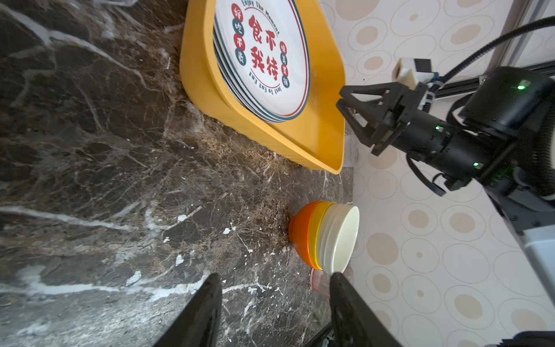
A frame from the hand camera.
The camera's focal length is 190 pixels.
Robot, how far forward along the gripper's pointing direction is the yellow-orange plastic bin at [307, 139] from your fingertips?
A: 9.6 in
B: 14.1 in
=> B: 14.1 in
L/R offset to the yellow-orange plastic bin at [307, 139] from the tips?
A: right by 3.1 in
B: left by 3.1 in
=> A: right by 3.1 in
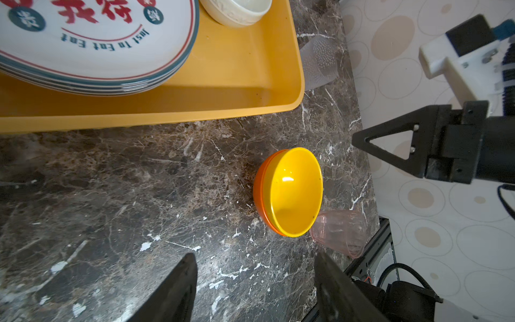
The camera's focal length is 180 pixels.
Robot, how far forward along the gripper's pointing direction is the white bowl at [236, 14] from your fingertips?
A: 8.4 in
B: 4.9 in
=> A: 8.4 in
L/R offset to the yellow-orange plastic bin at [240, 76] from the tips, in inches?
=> left by 0.8 in
